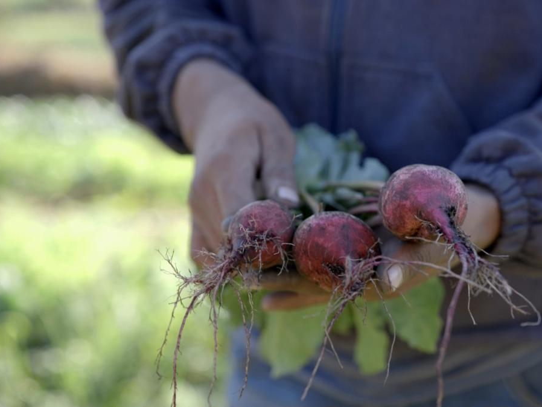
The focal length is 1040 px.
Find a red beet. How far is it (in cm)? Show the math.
Location: (236, 254)
Edge pixels: (172, 405), (278, 203)
Span in the image = √((278 - 172)² + (405 - 203)²) = 228 px
Actual span ≈ 15.0 cm
Distance from the camera = focal length × actual span / span in the image = 1040 × 15.0 / 228 = 68.4 cm
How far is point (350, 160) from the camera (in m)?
0.814
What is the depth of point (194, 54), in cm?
84.6
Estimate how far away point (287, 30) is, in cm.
83.5
